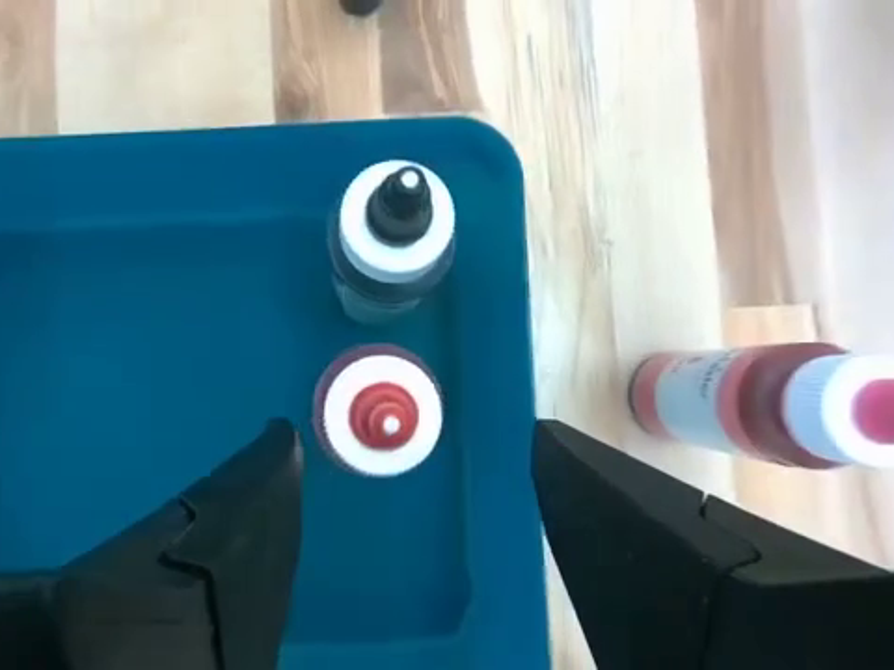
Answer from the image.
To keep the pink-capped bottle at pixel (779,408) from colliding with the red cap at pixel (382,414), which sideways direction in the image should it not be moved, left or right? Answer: left
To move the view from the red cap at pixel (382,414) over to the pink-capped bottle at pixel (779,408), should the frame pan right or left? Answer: right
